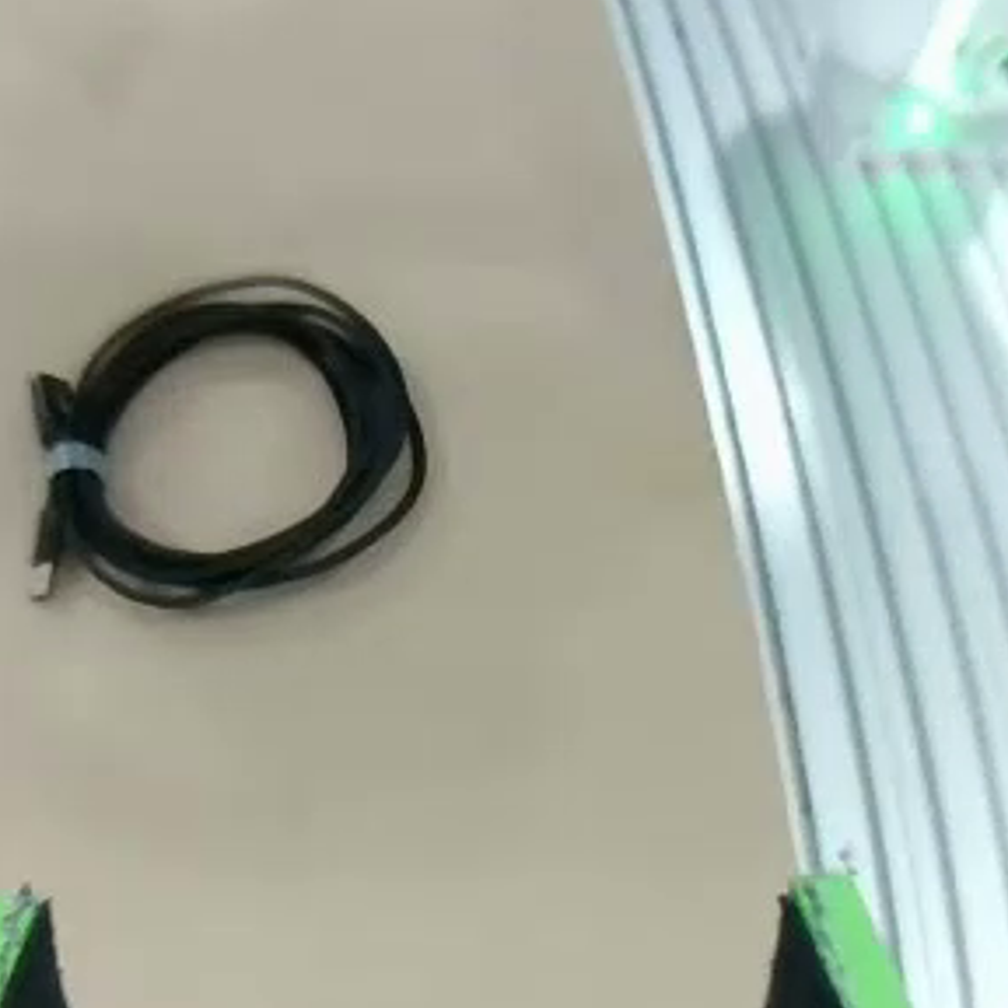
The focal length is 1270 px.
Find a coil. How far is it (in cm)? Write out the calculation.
Location: (218, 488)
Edge pixels: (40, 442), (421, 442)
Apparent span = 421 - 40 = 381 px
Real span ≈ 14.3 cm
Distance from the camera = focal length · real span / apparent span = 1270 · 14.3 / 381 = 47.7 cm
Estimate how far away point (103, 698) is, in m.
0.432
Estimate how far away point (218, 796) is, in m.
0.415
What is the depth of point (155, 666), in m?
0.435
